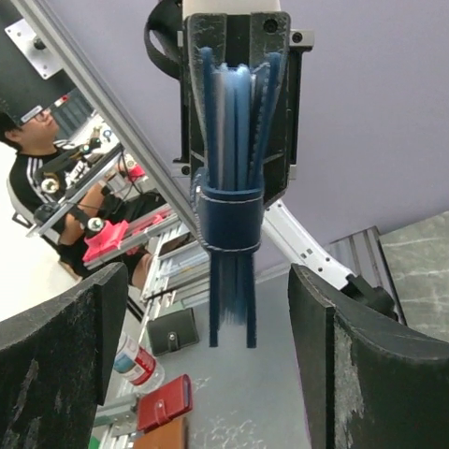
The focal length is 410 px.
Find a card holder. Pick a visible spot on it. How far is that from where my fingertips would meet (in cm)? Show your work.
Where the fingertips would meet: pixel (207, 273), depth ~ 14.9 cm
Card holder: pixel (173, 334), depth ~ 84.5 cm
Forward = object depth - fingertip depth = 84.5 - 14.9 = 69.6 cm
Right of the fingertips ~ -9.8 cm
Down from the fingertips ~ 21.4 cm
Straight-line distance = sqrt(forward**2 + right**2 + down**2) = sqrt(69.6**2 + (-9.8)**2 + 21.4**2) = 73.5 cm
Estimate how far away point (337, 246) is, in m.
0.83
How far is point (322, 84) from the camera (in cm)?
66.1
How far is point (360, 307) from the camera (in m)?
0.10
